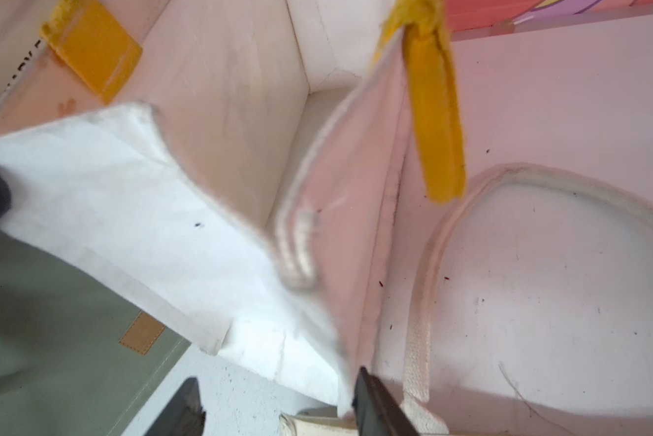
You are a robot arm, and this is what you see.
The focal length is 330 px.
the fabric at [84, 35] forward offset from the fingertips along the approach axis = 113 mm
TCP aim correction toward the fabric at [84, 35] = left by 97 mm and up by 86 mm
